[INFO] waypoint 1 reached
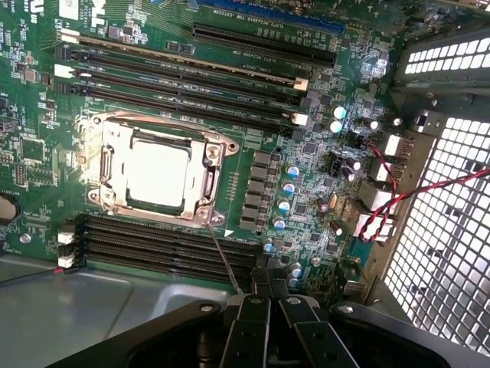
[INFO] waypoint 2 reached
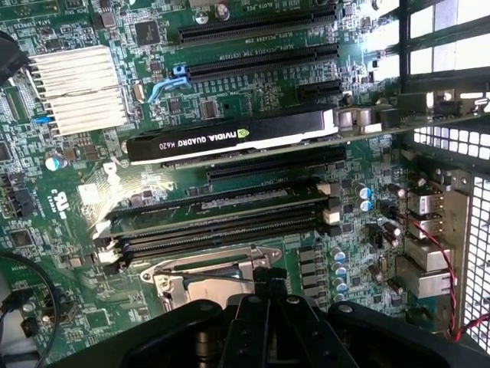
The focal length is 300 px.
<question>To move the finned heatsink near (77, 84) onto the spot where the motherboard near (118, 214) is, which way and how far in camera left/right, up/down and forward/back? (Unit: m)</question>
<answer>Right by 0.011 m, down by 0.076 m, forward by 0.029 m</answer>
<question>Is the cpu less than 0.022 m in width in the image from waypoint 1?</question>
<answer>Nope</answer>
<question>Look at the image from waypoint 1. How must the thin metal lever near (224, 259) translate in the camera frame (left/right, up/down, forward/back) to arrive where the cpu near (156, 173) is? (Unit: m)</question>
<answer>Left by 0.046 m, up by 0.066 m, back by 0.021 m</answer>
